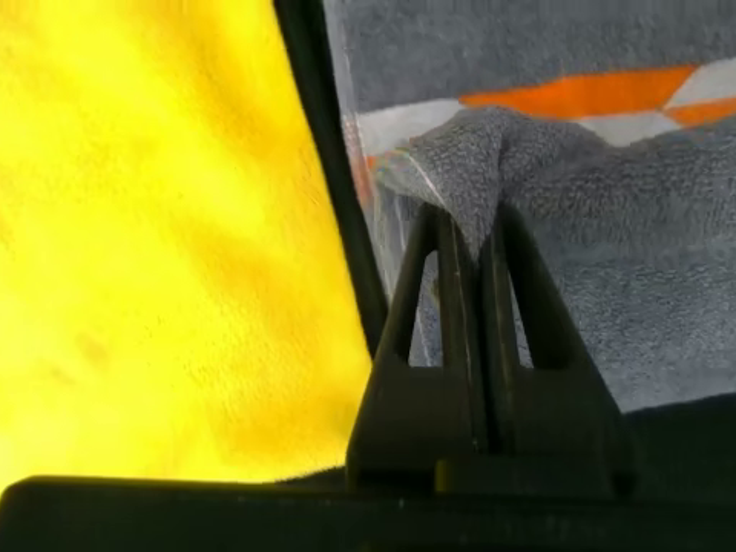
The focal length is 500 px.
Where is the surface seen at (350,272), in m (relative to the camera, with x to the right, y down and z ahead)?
(-0.006, -0.001, 0.170)

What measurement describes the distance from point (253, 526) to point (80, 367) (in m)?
0.144

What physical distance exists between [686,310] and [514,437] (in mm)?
130

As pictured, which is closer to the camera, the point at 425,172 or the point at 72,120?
the point at 425,172

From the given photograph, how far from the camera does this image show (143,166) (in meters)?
0.166

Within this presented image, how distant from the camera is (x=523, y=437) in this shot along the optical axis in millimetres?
76

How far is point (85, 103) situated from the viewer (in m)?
0.164

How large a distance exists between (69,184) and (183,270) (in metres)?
0.045

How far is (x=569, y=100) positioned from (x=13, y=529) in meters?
0.185

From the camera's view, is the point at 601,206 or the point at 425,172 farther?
the point at 601,206

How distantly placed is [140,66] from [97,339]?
9.1cm

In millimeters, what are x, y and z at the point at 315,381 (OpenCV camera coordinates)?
(-18, 36, 172)

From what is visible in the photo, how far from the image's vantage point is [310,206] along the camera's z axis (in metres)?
0.168

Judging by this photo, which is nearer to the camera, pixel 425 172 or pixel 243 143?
pixel 425 172

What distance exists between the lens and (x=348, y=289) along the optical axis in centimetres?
17.1

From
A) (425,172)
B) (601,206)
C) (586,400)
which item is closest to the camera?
(586,400)

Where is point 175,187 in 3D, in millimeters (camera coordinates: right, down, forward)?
(-63, -29, 167)

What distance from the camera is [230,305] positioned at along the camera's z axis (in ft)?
0.557

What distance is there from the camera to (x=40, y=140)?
165 millimetres

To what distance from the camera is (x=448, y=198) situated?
119 mm

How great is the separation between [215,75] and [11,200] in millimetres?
77

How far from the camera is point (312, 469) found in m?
0.174

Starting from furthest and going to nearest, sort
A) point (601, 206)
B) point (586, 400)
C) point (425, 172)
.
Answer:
point (601, 206)
point (425, 172)
point (586, 400)
